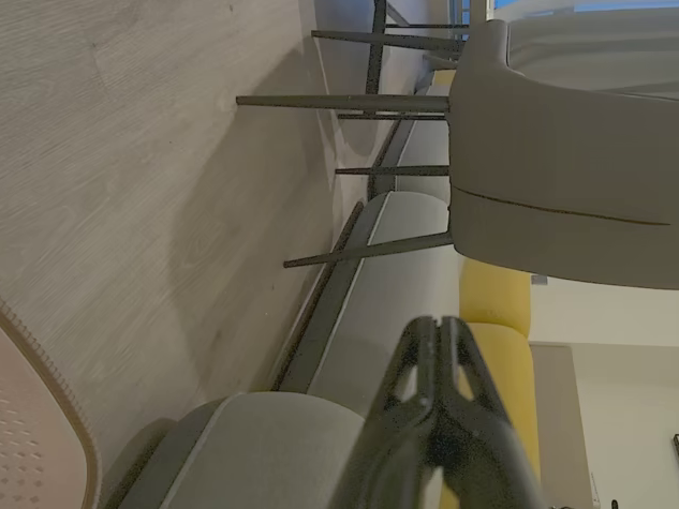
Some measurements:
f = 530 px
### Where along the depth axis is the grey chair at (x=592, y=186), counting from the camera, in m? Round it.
~0.9 m

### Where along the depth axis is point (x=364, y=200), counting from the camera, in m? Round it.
~2.0 m

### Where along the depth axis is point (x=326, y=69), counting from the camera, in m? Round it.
~1.5 m

